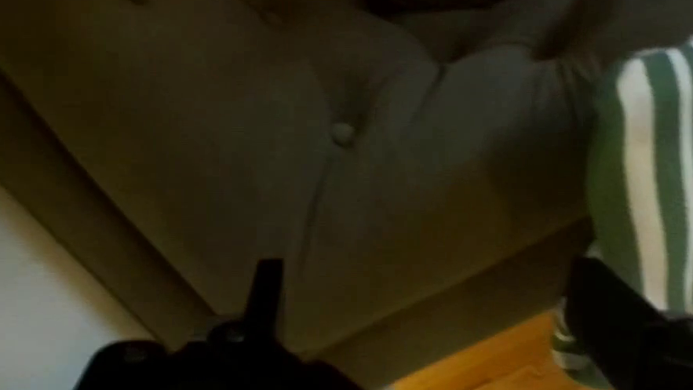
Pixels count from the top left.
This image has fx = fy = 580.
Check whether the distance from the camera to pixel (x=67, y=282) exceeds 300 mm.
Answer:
yep
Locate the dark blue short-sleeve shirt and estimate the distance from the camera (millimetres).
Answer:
I don't see the dark blue short-sleeve shirt anywhere in the frame.
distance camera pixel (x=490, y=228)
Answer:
369 mm
